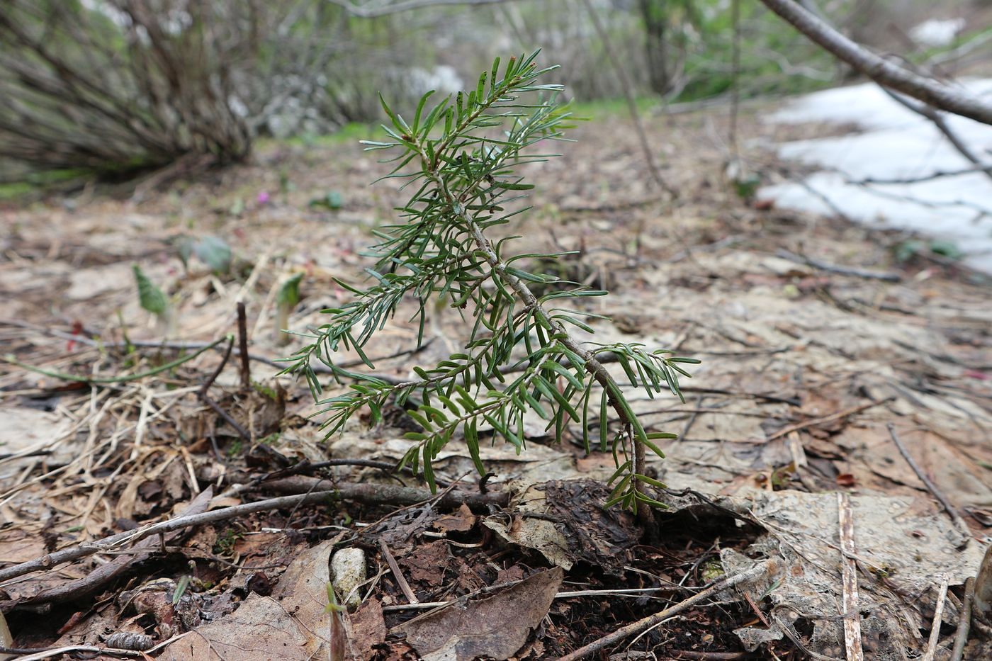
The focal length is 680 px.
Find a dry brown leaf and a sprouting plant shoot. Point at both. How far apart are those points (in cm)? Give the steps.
Dry brown leaf: at (484, 623), depth ~ 27.8 cm
Sprouting plant shoot: at (485, 295), depth ~ 29.1 cm
Offset across the image ~ 13.4 cm
Depth offset = 29.1 - 27.8 = 1.3 cm
Distance = sqrt(offset across the image**2 + depth offset**2) = sqrt(13.4**2 + 1.3**2) = 13.5 cm
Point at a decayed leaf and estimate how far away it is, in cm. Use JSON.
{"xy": [272, 620], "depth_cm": 28.3}
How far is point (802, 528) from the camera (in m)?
0.333
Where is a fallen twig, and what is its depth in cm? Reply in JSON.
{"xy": [390, 493], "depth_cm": 34.2}
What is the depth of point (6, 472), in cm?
39.1
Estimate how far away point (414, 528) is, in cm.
32.3
